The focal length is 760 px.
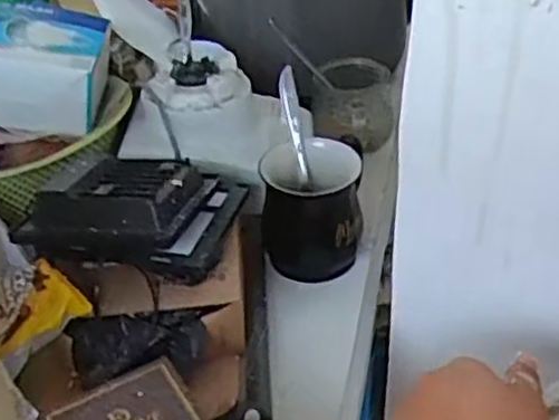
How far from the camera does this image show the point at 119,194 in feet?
1.777

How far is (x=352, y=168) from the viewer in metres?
0.633

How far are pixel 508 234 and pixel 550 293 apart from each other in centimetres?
5.7

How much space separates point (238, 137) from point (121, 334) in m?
0.216

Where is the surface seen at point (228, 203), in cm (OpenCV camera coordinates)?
(-4.2, -0.5, 62.3)

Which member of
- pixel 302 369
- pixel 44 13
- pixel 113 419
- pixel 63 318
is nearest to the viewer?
pixel 113 419

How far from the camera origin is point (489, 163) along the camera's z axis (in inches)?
21.65

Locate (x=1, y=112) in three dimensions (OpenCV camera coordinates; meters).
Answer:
(-0.239, -0.084, 0.653)

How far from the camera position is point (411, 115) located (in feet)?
1.777

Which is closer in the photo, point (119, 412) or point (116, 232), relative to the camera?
point (119, 412)

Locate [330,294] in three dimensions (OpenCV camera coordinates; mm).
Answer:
(43, 71, 648)

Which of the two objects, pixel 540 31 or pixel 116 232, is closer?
pixel 540 31

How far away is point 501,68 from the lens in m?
0.493

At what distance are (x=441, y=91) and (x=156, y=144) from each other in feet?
0.888

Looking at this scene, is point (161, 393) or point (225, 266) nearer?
point (161, 393)

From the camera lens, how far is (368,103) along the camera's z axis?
75.6 centimetres

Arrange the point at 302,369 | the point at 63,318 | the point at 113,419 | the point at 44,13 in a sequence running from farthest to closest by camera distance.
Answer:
the point at 44,13
the point at 302,369
the point at 63,318
the point at 113,419

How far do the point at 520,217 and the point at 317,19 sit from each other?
332 millimetres

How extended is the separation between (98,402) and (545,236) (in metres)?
0.339

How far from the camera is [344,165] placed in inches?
25.00

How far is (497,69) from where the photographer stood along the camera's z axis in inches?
19.49

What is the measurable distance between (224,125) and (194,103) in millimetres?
33

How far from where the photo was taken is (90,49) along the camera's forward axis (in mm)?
672
